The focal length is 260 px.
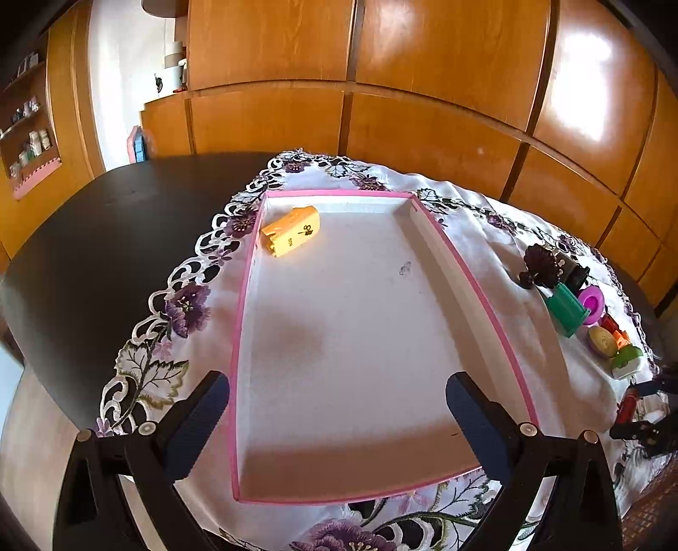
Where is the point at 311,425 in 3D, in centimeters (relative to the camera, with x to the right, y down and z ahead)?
(-1.5, 7.8, 14.4)

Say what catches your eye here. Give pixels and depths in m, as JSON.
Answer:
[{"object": "yellow block", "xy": [291, 231], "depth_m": 0.235}, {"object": "pink tray", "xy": [452, 300], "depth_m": 0.219}]

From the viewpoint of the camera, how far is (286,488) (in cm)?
11.5

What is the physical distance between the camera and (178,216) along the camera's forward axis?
0.296 meters

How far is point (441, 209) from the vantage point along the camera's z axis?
0.344 m

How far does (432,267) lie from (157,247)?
30.8 cm

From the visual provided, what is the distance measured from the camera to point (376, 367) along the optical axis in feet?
0.570

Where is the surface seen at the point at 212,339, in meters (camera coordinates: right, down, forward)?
(-0.093, 0.032, 0.178)

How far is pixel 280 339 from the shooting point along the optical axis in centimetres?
18.2

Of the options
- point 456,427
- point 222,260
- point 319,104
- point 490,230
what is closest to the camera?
point 456,427

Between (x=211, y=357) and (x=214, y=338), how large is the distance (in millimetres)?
16

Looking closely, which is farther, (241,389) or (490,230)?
(490,230)

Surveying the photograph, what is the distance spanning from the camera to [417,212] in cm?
28.9

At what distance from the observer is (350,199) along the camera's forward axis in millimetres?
293

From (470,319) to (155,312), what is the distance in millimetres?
274

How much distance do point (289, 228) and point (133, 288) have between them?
0.570 feet

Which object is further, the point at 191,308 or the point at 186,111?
the point at 186,111

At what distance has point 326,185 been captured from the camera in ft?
1.150
